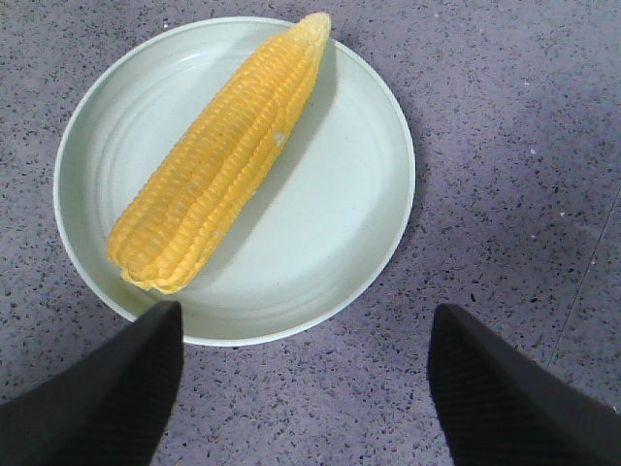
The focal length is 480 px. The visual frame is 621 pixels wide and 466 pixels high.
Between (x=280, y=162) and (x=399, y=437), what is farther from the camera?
(x=280, y=162)

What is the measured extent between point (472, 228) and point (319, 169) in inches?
3.76

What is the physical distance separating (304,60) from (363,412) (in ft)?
0.62

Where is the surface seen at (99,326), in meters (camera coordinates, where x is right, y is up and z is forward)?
(-0.114, -0.060, 0.261)

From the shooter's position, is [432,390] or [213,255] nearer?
[432,390]

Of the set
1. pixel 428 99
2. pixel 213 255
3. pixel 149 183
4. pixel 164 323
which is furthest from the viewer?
pixel 428 99

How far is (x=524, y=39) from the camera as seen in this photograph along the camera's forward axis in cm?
32.6

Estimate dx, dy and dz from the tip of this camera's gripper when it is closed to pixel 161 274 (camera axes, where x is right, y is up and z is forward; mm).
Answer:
(-70, 3, 105)

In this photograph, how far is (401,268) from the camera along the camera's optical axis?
0.27 m

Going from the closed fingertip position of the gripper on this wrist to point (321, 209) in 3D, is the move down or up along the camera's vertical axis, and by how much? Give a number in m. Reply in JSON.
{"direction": "up", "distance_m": 0.034}

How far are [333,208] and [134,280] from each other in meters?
0.11

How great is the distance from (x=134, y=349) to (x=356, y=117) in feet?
0.75

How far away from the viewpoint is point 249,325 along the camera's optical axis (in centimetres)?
24.5

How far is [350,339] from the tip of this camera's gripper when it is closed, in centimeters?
14.4

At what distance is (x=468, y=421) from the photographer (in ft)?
0.32

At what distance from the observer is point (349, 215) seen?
275mm

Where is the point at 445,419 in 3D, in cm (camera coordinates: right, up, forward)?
(3.1, -4.7, 11.0)

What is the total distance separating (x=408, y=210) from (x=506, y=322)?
8.3cm

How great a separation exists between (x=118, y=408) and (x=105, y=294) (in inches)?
6.77

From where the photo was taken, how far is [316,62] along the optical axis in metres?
0.27

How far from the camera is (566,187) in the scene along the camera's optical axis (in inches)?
11.41

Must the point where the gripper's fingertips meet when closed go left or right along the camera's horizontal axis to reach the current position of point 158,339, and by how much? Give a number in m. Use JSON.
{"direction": "left", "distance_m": 0.031}

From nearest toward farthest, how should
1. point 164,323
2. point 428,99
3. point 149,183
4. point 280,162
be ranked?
point 164,323 < point 149,183 < point 280,162 < point 428,99

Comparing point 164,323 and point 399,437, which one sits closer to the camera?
point 164,323

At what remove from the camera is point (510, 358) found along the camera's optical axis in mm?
90

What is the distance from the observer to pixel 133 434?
0.292 feet

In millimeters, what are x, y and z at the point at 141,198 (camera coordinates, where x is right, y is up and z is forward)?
(-82, 9, 233)
